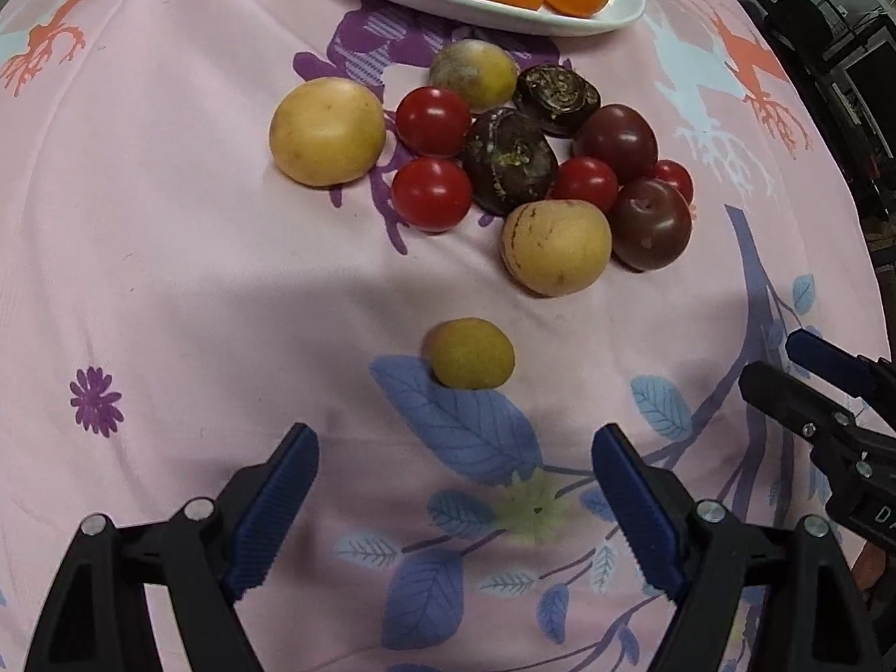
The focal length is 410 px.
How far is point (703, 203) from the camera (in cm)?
20.4
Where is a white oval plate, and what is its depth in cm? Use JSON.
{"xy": [619, 7], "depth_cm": 21.4}
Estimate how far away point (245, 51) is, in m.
0.16
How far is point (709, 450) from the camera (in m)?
0.17
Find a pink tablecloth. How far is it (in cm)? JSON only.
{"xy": [142, 268], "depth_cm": 12.7}
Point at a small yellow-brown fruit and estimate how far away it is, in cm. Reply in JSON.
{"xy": [467, 354], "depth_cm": 13.0}
